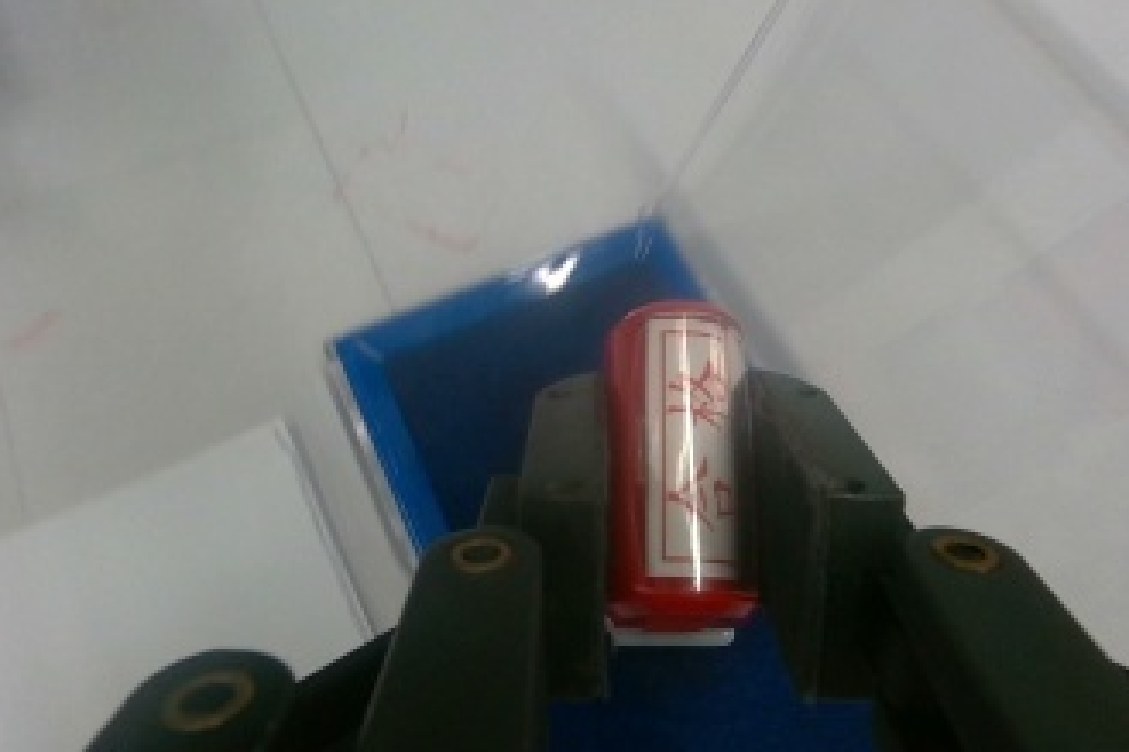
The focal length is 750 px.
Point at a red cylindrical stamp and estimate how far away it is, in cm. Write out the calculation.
Location: (674, 348)
Endpoints: (676, 303), (681, 629)
Span in pixels = √((681 - 676)² + (629 - 303)²) = 326 px
True span ≈ 4.1 cm
Depth = focal length × true span / span in pixels = 750 × 4.1 / 326 = 9.4 cm
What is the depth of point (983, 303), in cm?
19.8
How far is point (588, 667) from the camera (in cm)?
7.6
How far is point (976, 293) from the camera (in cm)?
19.9
